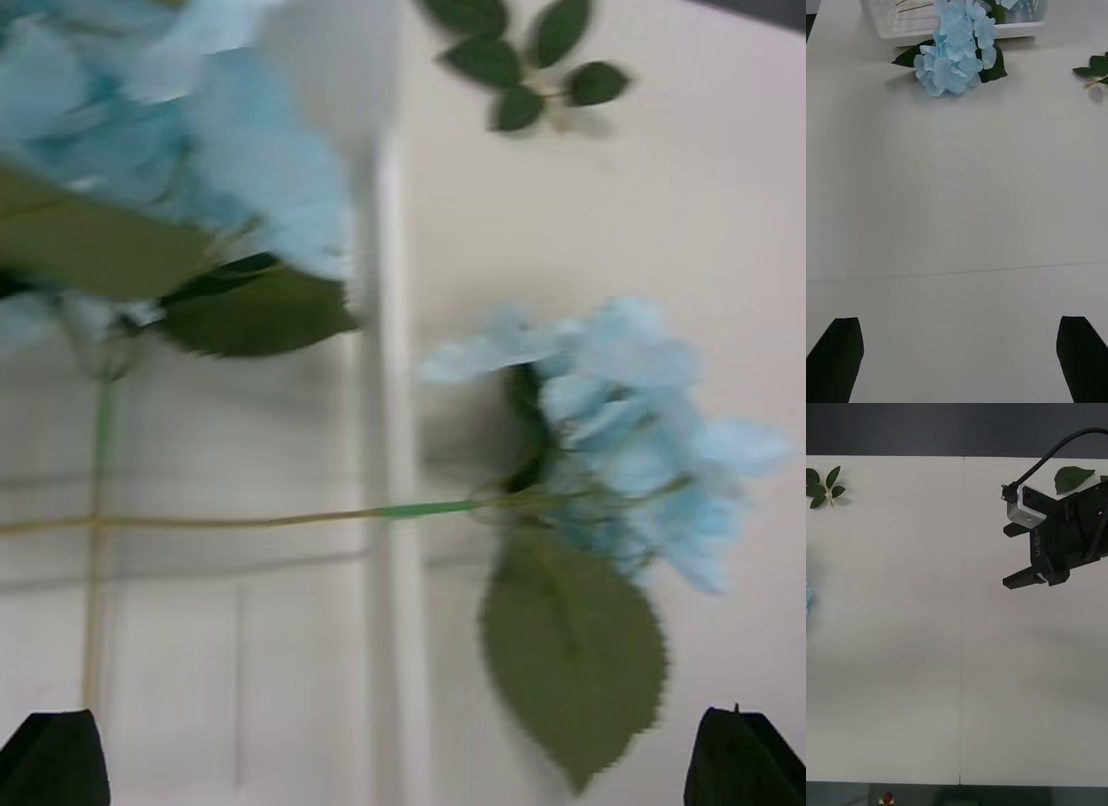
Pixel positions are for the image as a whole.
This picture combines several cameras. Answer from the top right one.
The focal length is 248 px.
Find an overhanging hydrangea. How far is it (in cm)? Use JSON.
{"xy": [954, 53], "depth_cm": 40.1}
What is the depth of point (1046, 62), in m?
0.479
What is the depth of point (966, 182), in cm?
37.3
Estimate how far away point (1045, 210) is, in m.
0.342
